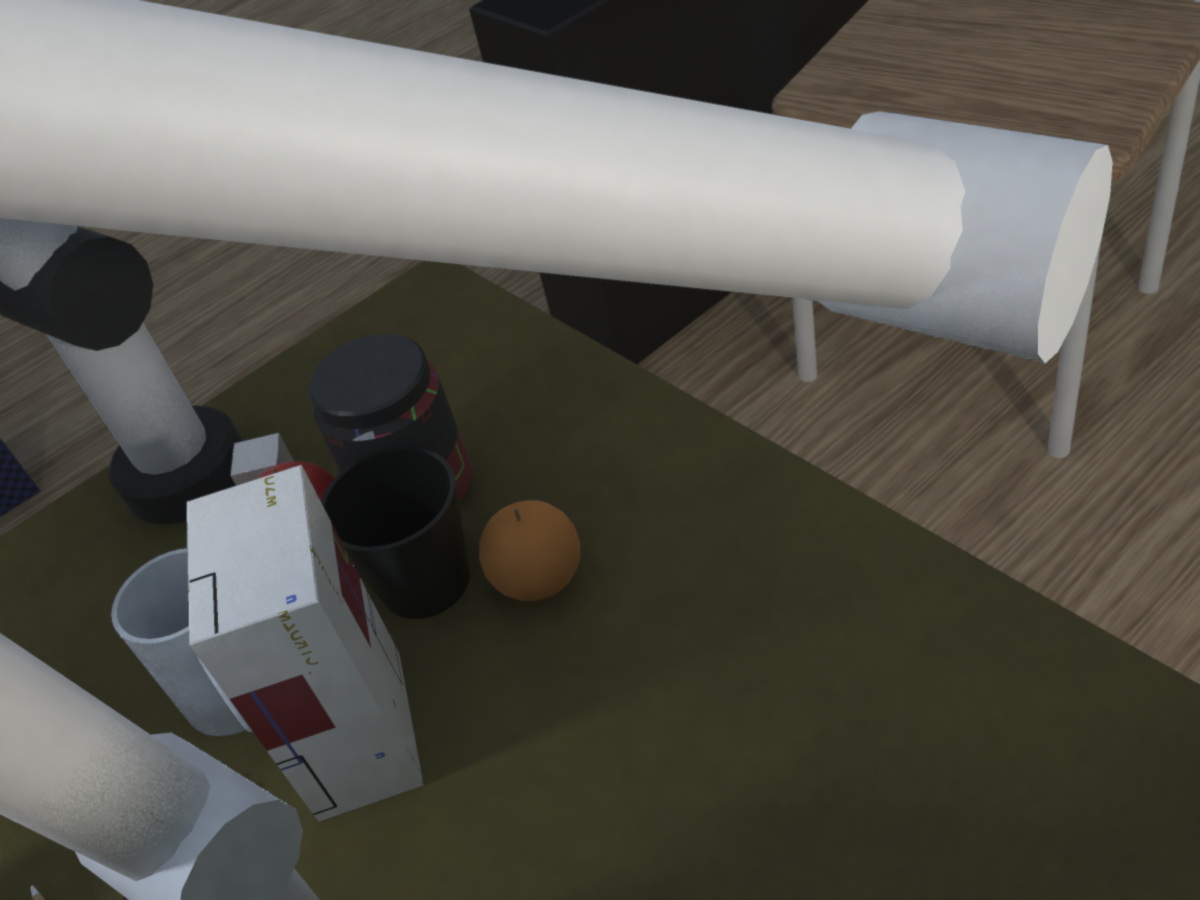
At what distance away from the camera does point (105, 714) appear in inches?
14.81

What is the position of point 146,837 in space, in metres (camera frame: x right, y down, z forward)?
(-0.152, 0.130, 0.392)

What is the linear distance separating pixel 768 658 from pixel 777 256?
426 millimetres

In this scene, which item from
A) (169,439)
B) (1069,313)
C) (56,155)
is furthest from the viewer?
(169,439)

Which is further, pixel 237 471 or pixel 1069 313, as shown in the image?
pixel 237 471

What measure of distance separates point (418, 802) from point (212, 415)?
0.357 m

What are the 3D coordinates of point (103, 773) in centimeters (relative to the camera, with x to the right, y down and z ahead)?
(-15.7, 10.2, 36.8)

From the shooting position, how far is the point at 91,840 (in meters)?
0.379

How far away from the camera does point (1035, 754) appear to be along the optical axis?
59.4 cm

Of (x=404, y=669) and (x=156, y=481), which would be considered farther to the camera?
(x=156, y=481)

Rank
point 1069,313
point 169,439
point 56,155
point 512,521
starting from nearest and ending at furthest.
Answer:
1. point 56,155
2. point 1069,313
3. point 512,521
4. point 169,439

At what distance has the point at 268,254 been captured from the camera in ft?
7.540

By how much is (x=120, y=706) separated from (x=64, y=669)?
0.194 ft

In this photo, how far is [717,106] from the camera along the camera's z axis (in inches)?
10.71

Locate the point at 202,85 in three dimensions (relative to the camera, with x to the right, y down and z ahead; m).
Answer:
(-0.072, -0.066, 0.212)

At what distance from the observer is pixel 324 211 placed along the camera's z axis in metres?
0.229

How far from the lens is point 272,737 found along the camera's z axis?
581 mm

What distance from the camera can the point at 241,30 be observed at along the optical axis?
0.221 m

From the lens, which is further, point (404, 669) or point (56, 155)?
point (404, 669)

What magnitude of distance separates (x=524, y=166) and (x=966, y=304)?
4.90 inches

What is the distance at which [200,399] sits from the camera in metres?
2.010

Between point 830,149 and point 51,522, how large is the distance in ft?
2.452

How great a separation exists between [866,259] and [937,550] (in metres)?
0.446
